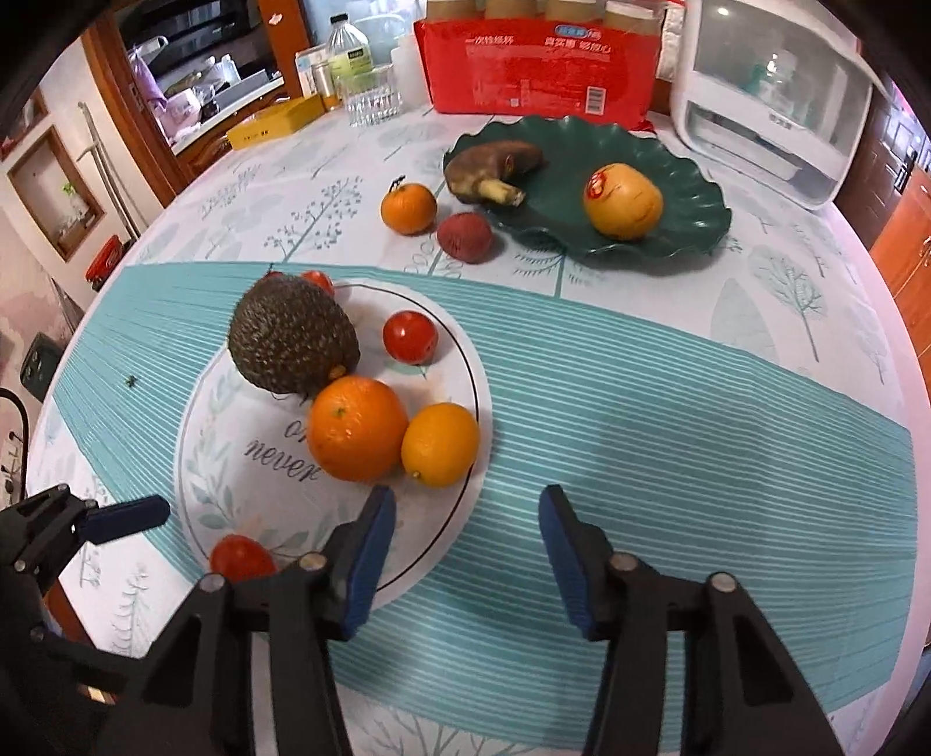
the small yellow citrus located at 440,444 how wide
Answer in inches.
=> Roughly 1.2 in
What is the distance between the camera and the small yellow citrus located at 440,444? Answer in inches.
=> Roughly 5.3 in
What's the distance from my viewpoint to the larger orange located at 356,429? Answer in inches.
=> Roughly 5.3 in
